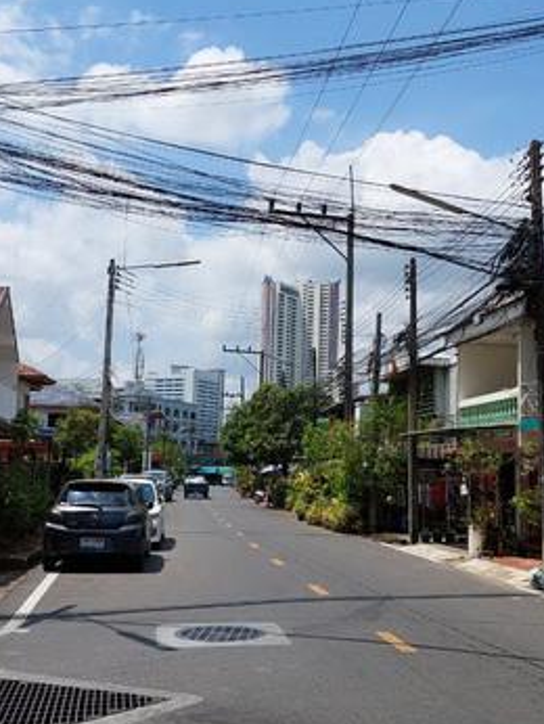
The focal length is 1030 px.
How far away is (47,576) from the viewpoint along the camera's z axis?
17304mm

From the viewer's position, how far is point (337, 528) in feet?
114

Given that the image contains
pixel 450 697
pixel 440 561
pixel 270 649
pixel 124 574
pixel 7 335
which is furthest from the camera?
pixel 7 335

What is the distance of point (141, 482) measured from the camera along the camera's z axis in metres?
22.8

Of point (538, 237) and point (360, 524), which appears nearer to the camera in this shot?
point (538, 237)

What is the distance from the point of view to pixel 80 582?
16351 mm

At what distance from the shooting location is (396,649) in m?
10.1

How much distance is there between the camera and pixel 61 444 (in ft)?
186

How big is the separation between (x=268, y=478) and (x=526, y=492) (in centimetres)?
4255

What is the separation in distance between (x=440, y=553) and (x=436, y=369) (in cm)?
1948

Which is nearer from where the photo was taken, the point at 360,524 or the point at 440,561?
the point at 440,561

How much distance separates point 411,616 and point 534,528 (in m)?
12.6

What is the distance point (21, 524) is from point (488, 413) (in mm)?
13219

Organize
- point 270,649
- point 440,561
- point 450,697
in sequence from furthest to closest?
point 440,561 > point 270,649 > point 450,697

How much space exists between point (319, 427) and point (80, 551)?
24269 mm

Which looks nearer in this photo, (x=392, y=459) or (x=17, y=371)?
(x=392, y=459)

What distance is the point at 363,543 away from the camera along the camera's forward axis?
2904cm

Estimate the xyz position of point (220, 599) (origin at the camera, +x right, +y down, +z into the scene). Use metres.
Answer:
(-0.70, 3.26, 14.01)

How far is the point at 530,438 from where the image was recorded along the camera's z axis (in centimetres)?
2448

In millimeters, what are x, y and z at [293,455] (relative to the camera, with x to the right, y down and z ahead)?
(1344, 5678, 62287)

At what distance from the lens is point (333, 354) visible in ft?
153

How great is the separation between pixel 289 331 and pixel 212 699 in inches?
2115

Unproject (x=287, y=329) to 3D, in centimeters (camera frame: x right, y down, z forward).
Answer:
(94, -190, 6111)
